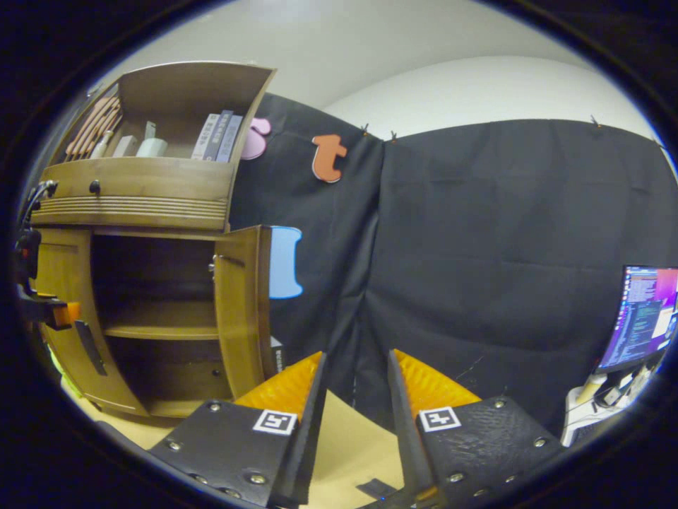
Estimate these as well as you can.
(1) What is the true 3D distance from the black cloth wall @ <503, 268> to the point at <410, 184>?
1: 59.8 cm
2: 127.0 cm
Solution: 1: 59.8 cm
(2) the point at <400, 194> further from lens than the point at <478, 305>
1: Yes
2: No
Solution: 1: Yes
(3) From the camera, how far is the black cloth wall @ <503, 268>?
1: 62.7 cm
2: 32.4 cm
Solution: 1: 62.7 cm
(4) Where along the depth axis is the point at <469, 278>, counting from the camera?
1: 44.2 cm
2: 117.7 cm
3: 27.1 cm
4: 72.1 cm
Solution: 4: 72.1 cm
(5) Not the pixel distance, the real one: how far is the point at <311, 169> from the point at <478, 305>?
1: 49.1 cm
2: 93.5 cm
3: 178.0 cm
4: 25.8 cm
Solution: 2: 93.5 cm
